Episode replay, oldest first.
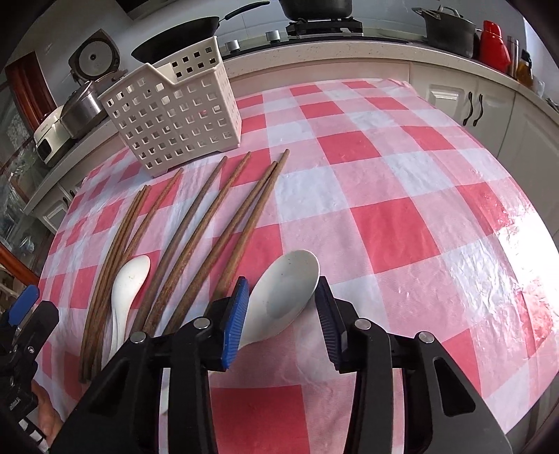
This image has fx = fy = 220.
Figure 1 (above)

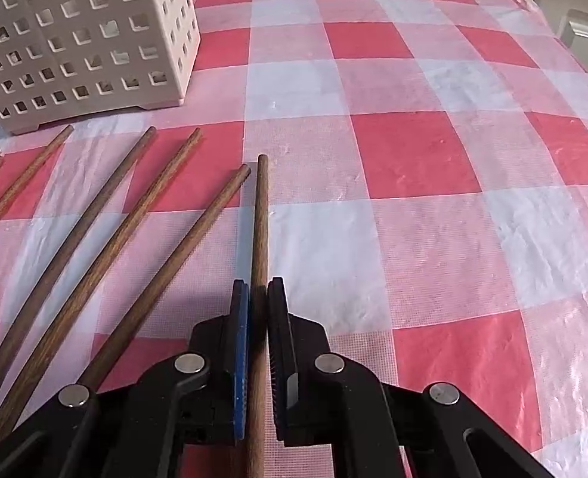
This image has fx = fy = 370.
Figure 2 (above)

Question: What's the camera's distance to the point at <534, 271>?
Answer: about 13.5 cm

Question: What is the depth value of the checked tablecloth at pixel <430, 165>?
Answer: about 16.7 cm

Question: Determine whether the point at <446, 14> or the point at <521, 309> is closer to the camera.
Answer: the point at <521, 309>

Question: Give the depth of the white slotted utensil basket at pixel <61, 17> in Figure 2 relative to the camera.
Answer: about 13.3 cm

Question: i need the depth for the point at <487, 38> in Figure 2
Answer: about 23.8 cm

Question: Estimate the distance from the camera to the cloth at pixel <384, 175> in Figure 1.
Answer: about 17.7 cm

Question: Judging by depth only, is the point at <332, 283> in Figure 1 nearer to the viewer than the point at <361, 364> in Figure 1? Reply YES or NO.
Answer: NO

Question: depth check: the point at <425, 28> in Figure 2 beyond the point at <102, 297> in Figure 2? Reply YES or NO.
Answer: YES

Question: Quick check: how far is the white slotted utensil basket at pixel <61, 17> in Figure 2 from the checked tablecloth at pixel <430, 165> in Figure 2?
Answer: about 20.1 cm

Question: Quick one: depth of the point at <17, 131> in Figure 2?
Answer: about 19.5 cm

